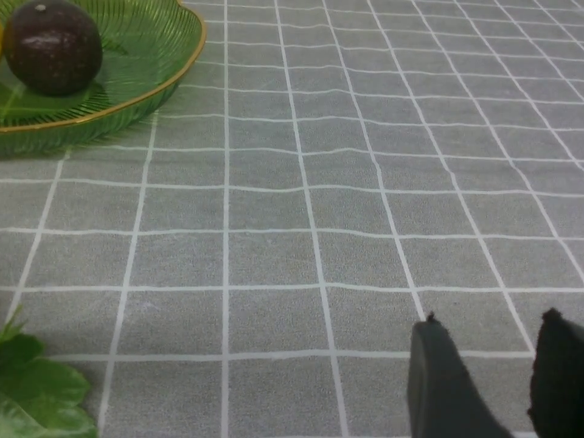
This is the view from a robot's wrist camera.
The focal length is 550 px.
> Depth estimate for the spot at pixel 563,235, please.
Around 32.0 cm
> I'd like the distance from the camera to the spot at pixel 539,314.
Around 27.4 cm
> How far is it from the spot at pixel 193,153 over to the spot at pixel 233,56?
Around 14.3 cm
> From where the camera is, is the spot at pixel 47,342 the more distant one compared to the spot at pixel 336,262? True or false?
False
